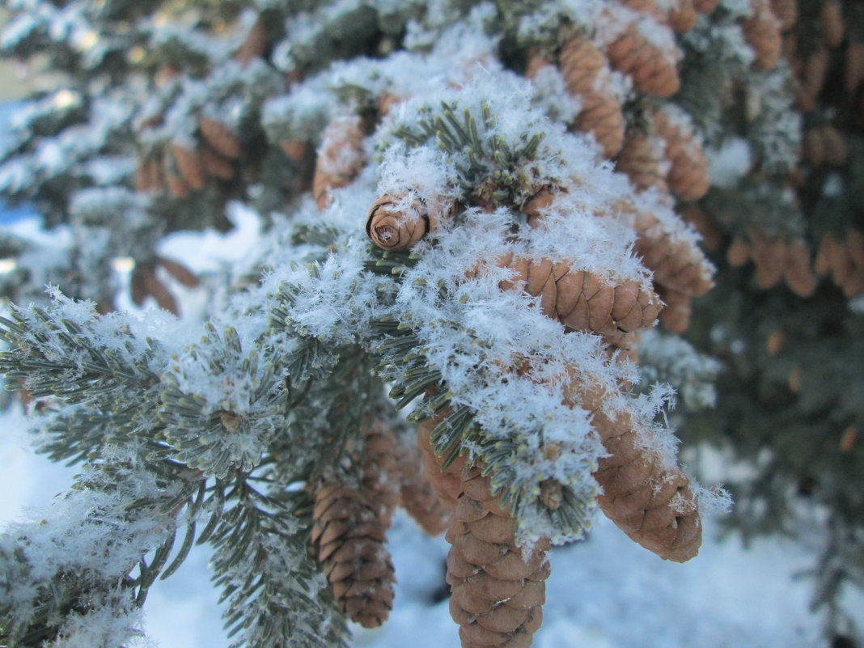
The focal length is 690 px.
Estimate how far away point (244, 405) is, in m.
0.14
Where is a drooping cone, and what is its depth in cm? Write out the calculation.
Pixel: (641, 484)
Edge pixels: (573, 383), (686, 560)
Size in pixels = √((686 - 573)² + (560 - 383)²) = 210 px
Actual size ≈ 4.6 cm
Depth = focal length × actual size / size in pixels = 690 × 4.6 / 210 = 15.1 cm
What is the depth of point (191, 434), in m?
0.14
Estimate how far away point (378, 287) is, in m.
0.17
